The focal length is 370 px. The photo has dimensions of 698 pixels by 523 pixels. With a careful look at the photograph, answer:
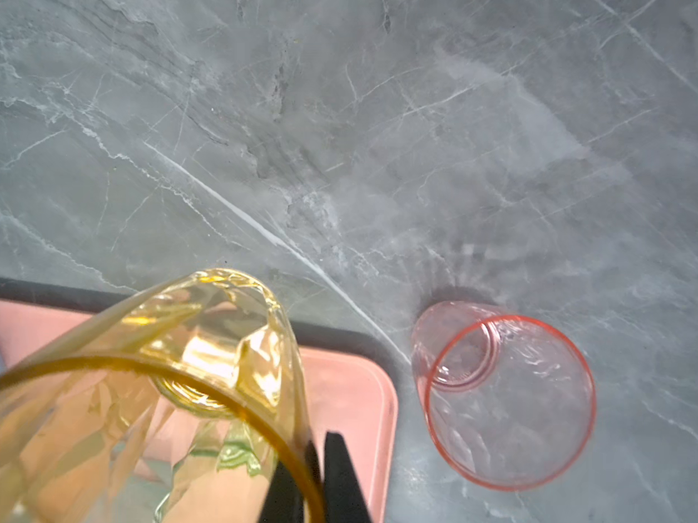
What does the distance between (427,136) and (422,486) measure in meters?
0.24

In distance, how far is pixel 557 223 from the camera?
286 mm

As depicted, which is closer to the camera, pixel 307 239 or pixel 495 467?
pixel 307 239

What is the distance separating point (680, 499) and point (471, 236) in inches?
9.35

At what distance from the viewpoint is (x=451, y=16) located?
0.27m

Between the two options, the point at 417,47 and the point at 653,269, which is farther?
the point at 653,269

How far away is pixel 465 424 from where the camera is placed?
29.6 centimetres

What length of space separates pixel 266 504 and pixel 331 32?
0.28m

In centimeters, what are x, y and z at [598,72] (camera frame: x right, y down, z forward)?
(17.3, -12.6, 27.8)

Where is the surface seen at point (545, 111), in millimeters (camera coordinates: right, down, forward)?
(138, -101, 278)

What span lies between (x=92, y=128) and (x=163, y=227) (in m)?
0.09

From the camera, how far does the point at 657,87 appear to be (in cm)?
28.1

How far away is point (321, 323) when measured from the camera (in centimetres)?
28.3

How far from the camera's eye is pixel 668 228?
0.955 feet

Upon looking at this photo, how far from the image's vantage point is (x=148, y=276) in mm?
272

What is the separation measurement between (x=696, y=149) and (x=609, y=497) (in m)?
0.24

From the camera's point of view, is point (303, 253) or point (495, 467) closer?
point (303, 253)

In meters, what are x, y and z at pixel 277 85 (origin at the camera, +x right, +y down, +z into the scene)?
(-0.052, -0.121, 0.265)

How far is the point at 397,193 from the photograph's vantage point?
0.28 m

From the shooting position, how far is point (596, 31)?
0.902 feet

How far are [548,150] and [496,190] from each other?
0.144ft
